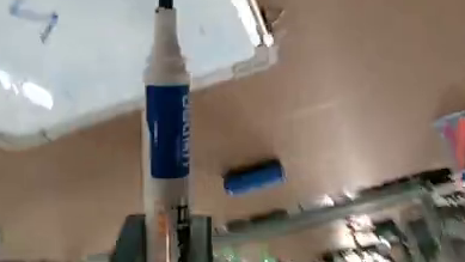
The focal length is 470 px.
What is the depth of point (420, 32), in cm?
48.1
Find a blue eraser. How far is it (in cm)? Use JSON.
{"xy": [242, 181], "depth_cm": 82.4}
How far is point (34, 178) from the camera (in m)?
0.628
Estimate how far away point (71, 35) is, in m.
0.339
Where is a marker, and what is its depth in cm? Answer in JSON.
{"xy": [166, 77], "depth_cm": 13.4}
